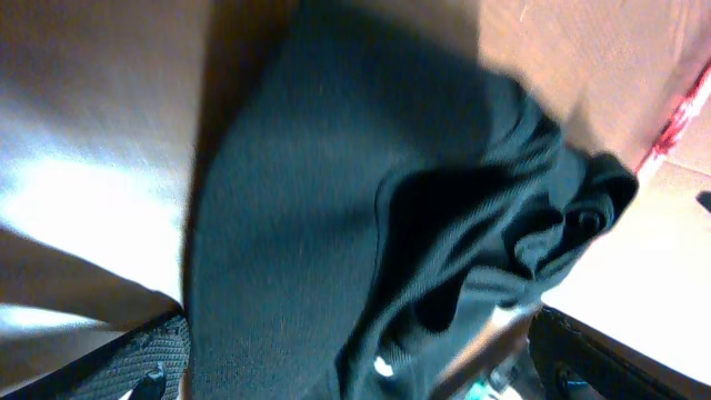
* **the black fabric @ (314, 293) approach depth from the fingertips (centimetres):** 2.1
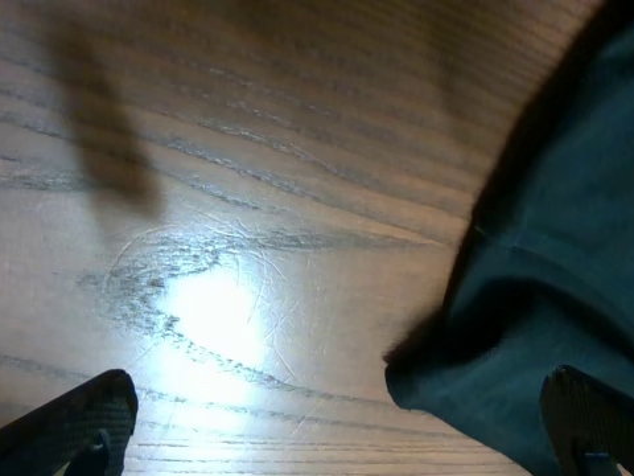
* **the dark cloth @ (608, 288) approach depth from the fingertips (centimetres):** 9.0
